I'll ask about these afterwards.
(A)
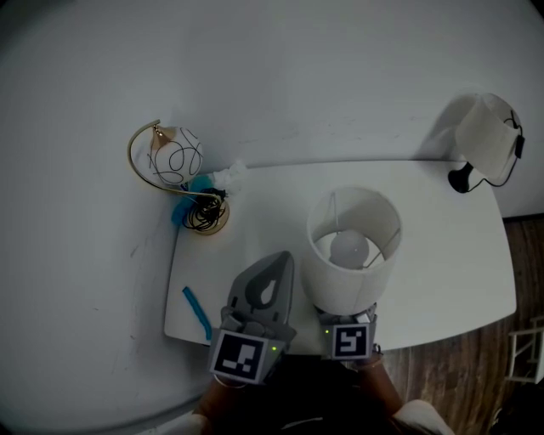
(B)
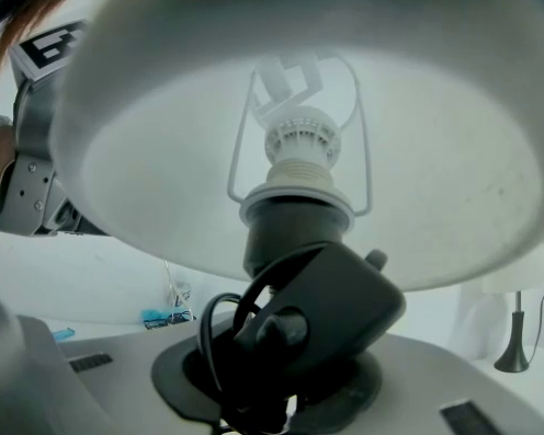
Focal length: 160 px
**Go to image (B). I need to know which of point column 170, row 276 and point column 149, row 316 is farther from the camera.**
point column 170, row 276

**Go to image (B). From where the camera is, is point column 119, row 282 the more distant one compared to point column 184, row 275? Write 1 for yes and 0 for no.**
0

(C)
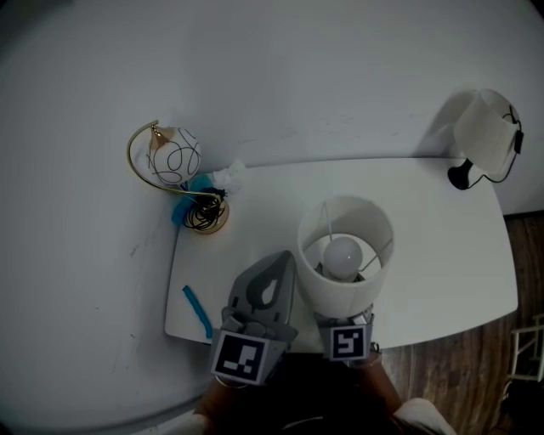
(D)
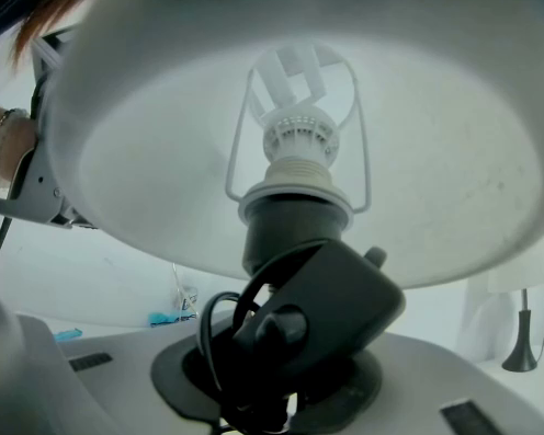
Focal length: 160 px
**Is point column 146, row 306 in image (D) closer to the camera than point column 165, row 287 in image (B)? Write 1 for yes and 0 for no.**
1

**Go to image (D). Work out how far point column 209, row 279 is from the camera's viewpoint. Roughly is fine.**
around 0.66 meters

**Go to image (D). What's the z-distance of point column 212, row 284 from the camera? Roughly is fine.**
around 0.67 meters

